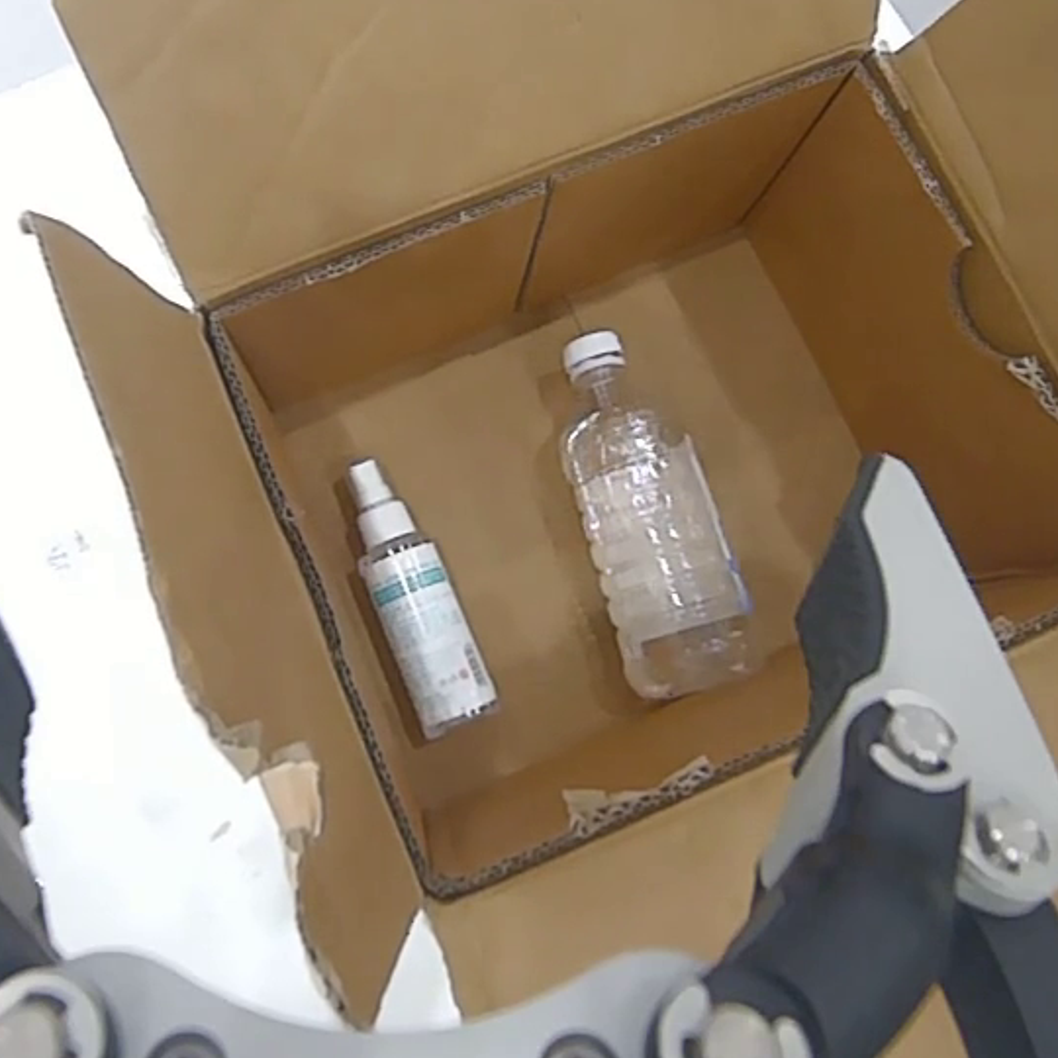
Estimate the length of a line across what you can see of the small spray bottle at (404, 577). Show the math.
Real size: about 14.0 cm
Endpoints: (358, 461), (463, 722)
Size in the image = sqrt((463 - 358)^2 + (722 - 461)^2) = 281 px
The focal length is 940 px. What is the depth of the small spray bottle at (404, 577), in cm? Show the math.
Depth = focal length * real size / size in the image = 940 * 14.0 / 281 = 46.8 cm
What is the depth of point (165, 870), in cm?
46.9
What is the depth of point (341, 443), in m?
0.52
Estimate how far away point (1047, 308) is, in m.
0.36
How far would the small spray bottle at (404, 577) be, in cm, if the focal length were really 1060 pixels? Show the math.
Depth = focal length * real size / size in the image = 1060 * 14.0 / 281 = 52.8 cm
